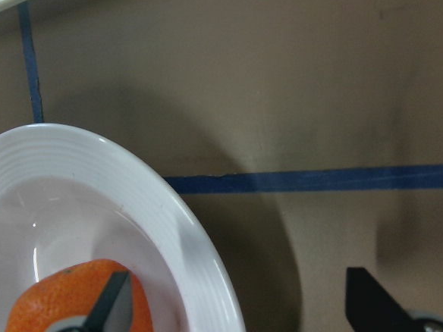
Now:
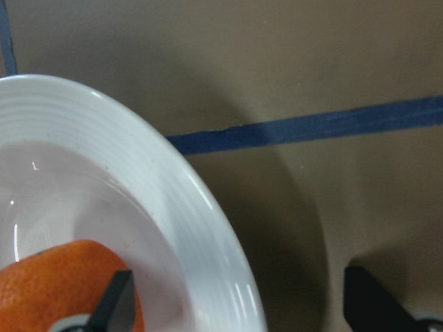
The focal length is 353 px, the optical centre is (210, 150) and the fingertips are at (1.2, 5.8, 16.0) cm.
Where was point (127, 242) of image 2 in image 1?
[135, 263]
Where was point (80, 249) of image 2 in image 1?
[107, 267]
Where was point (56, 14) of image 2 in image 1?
[79, 63]
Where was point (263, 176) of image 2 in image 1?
[251, 217]
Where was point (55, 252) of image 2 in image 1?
[87, 270]
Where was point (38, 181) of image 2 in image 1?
[58, 207]
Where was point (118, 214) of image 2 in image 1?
[129, 239]
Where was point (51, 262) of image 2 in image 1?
[87, 279]
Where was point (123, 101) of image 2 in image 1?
[136, 152]
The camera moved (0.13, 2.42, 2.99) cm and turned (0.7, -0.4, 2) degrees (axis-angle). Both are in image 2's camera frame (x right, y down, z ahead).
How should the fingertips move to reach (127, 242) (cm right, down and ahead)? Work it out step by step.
Match in image 1: (135, 263)
Lens distortion: small
Without the rotation = (135, 263) rotated by (-0.7, 0.4, -2) degrees = (141, 270)
Disparity in y = 270 − 242 = 28 px
Pixels from centre = 270 − 150 = 120 px
Depth = (focal length × move down − pixels from centre × move ahead) / disparity = (353 × 2.42 − 120 × 2.99) / 28 = (854.26 − 358.8) / 28 = 495.46 / 28 = 17.7 cm
Right of the camera = (x − centre x) × depth / focal length = (127 − 210) × 17.7 / 353 = -4.2 cm
Down from the camera = (y − centre y) × depth / focal length = (242 − 150) × 17.7 / 353 = 4.6 cm
From the fingertips = (right, down, depth) − fingertips = (-4.2, 4.6, 17.7) − (1.2, 5.8, 16.0) = (-5.4, -1.2, 1.7) cm
Would closing now pinch that exact spot? no
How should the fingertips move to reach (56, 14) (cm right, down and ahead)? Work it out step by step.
Match in image 1: (79, 63)
Lens distortion: small
Without the rotation = (79, 63) rotated by (-0.7, 0.4, -2) degrees = (79, 72)
Disparity in y = 72 − 14 = 58 px
Pixels from centre = 72 − 150 = -78 px
Depth = (focal length × move down − pixels from centre × move ahead) / disparity = (353 × 2.42 − (-78) × 2.99) / 58 = (854.26 − (-233.22)) / 58 = 1087.48 / 58 = 18.7 cm
Right of the camera = (x − centre x) × depth / focal length = (56 − 210) × 18.7 / 353 = -8.2 cm
Down from the camera = (y − centre y) × depth / focal length = (14 − 150) × 18.7 / 353 = -7.2 cm
From the fingertips = (right, down, depth) − fingertips = (-8.2, -7.2, 18.7) − (1.2, 5.8, 16.0) = (-9.4, -13.0, 2.7) cm
Would closing now pinch that exact spot? no
